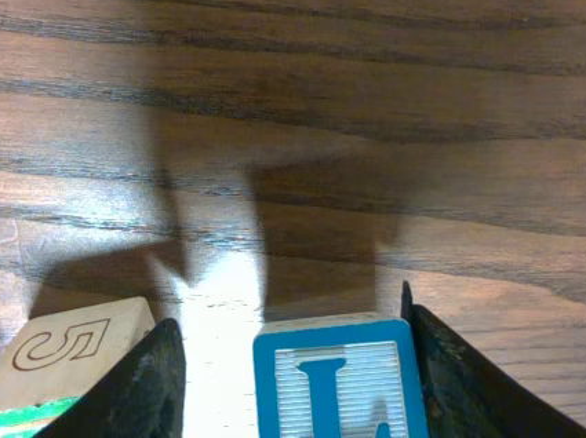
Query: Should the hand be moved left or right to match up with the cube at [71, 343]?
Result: Left
